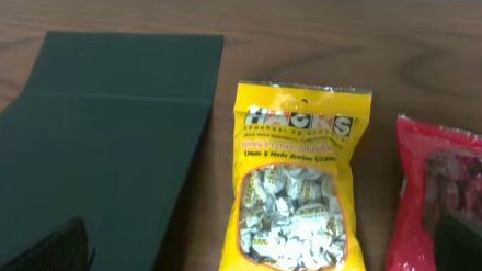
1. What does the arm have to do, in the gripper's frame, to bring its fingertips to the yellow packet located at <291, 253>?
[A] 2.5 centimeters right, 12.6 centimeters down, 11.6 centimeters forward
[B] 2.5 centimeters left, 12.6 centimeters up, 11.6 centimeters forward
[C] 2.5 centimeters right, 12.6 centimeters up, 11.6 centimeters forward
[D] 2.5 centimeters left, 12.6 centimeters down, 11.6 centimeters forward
[A]
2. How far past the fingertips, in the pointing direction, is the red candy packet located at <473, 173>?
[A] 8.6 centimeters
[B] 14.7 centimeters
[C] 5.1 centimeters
[B]
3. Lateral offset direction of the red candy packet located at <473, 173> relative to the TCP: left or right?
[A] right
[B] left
[A]
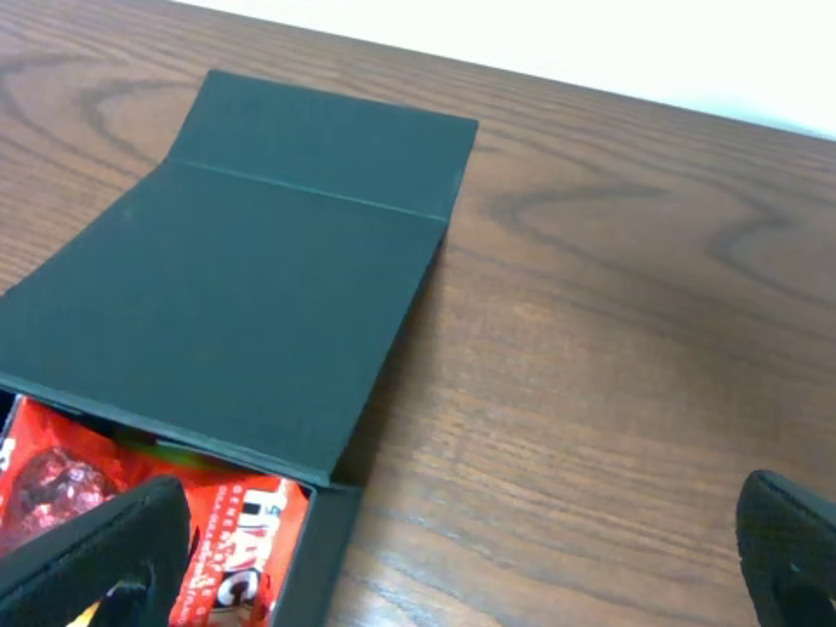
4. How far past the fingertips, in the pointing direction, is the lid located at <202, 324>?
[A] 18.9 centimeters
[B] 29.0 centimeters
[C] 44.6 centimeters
[A]
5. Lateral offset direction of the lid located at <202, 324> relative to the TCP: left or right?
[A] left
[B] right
[A]
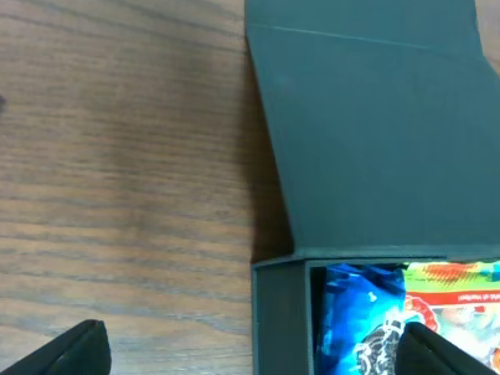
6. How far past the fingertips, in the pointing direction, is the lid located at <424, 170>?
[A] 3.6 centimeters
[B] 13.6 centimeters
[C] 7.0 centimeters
[B]
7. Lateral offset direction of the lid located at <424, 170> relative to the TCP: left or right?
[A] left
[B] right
[B]
